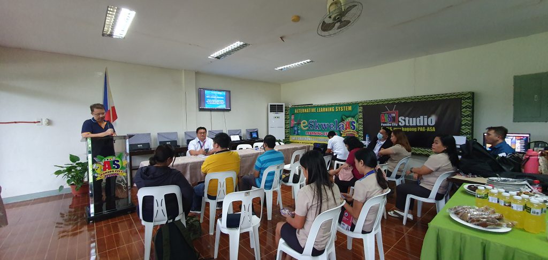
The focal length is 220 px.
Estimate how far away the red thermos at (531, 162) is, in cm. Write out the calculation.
Edges: (531, 149), (531, 173)
Physical size across the line of sight ≈ 26.2 cm
Apparent size = 173 - 149 = 24 px
Distance = focal length · physical size / apparent size = 220 · 26.2 / 24 = 240.2 cm
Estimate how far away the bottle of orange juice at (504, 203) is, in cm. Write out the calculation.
Edges: (506, 192), (504, 217)
Physical size across the line of sight ≈ 16.7 cm
Apparent size = √((506 - 504)² + (217 - 192)²) = 25 px
Distance = focal length · physical size / apparent size = 220 · 16.7 / 25 = 147.0 cm
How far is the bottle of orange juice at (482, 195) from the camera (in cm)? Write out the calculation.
Edges: (481, 185), (481, 207)
Physical size across the line of sight ≈ 15.6 cm
Apparent size = 207 - 185 = 22 px
Distance = focal length · physical size / apparent size = 220 · 15.6 / 22 = 156.0 cm
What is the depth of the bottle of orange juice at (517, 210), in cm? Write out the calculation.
Edges: (518, 195), (516, 227)
Physical size across the line of sight ≈ 19.6 cm
Apparent size = √((518 - 516)² + (227 - 195)²) = 32 px
Distance = focal length · physical size / apparent size = 220 · 19.6 / 32 = 134.8 cm
